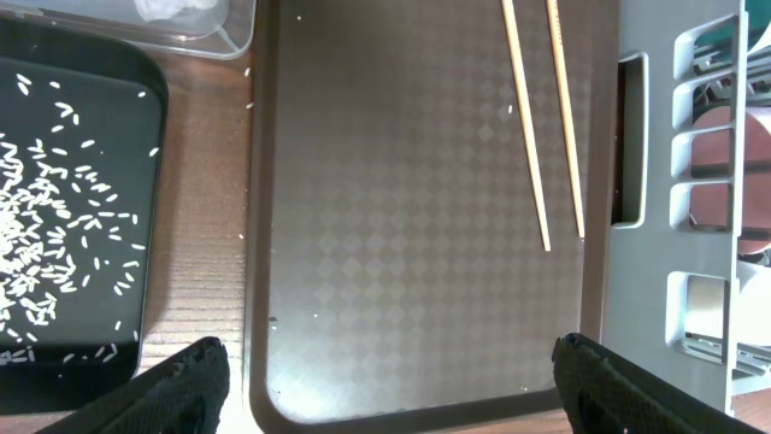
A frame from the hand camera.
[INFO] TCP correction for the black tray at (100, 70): 16.4 centimetres to the left, then 5.0 centimetres up
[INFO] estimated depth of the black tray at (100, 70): 22.0 centimetres
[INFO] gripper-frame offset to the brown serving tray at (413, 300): 1.9 centimetres to the right, then 11.5 centimetres down, then 16.8 centimetres forward
